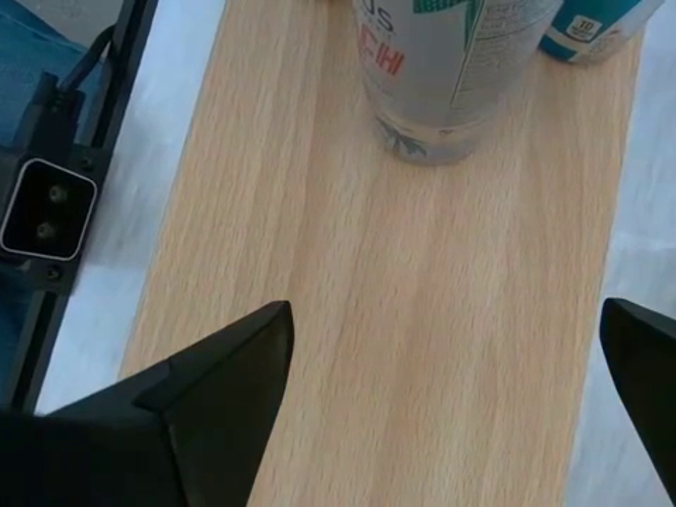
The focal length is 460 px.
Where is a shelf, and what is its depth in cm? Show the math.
Position in the image: (406, 282)
Endpoints: (162, 224), (598, 297)
Size in pixels = √((598 - 162)² + (297 - 224)²) = 442 px
True size ≈ 19.0 cm
Distance = focal length · true size / size in pixels = 460 · 19.0 / 442 = 19.8 cm
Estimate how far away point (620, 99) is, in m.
0.209
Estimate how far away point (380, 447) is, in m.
0.189
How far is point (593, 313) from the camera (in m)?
0.198
